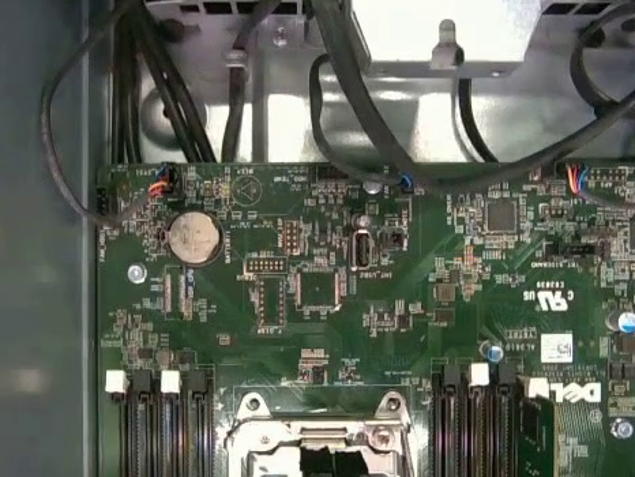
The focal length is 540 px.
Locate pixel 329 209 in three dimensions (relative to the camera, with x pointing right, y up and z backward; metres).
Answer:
(0.005, 0.012, -0.220)

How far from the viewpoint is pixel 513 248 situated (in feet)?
0.725

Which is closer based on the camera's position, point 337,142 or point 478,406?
point 478,406

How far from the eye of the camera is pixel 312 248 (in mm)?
219

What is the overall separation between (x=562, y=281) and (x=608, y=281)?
19mm

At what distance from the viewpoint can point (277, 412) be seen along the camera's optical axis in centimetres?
21.4

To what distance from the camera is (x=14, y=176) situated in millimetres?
160

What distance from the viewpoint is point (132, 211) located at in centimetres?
20.2

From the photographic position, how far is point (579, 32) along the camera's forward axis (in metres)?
0.242

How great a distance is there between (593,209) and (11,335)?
21.8cm

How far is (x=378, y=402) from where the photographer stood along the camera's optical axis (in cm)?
21.5

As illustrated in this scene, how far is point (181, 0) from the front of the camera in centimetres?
21.5

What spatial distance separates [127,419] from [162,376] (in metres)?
0.031

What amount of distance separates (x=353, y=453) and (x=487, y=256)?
10.3cm

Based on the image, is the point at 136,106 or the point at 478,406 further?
the point at 136,106

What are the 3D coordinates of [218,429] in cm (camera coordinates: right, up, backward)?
(-4.0, -7.7, -21.2)

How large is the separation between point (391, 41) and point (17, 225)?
121 mm

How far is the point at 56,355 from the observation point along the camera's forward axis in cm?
18.5

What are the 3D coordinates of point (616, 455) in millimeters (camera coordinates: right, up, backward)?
(122, -89, -217)
